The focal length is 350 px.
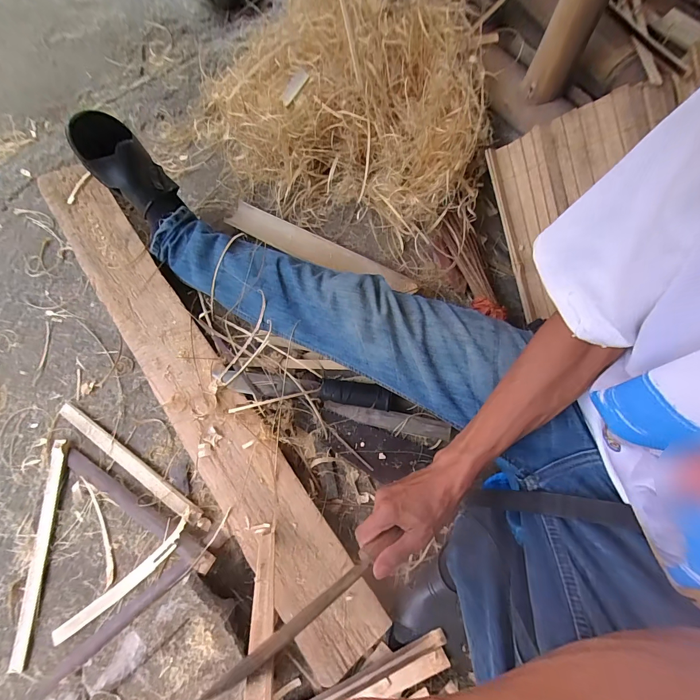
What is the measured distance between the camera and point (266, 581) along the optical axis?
42.9 centimetres

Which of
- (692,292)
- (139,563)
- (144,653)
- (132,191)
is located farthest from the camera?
(132,191)

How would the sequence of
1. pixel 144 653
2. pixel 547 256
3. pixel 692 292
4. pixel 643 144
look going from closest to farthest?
pixel 692 292 → pixel 643 144 → pixel 547 256 → pixel 144 653

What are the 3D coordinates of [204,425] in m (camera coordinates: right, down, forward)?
(-0.249, 0.130, 0.589)

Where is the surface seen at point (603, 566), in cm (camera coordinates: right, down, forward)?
(23.6, 20.2, 32.7)

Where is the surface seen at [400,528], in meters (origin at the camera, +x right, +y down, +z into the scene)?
(0.058, 0.206, 0.399)

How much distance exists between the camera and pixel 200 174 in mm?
830

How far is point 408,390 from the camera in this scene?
50.1 centimetres

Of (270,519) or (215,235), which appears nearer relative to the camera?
(270,519)

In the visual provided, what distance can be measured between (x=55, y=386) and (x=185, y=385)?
0.280 metres

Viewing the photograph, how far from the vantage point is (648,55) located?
1.914ft

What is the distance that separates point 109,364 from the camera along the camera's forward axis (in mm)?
679

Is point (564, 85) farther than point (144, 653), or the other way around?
point (564, 85)

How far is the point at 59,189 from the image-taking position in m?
0.744

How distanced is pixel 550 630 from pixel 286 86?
3.132 ft

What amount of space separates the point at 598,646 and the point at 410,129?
767 millimetres

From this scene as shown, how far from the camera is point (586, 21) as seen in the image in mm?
559

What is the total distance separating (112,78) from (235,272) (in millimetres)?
865

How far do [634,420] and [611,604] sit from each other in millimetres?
172

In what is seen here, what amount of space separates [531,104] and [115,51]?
117.7 centimetres

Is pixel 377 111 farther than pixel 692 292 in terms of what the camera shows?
Yes

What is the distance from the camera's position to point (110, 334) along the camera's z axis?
699 millimetres

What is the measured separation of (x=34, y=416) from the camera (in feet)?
2.104
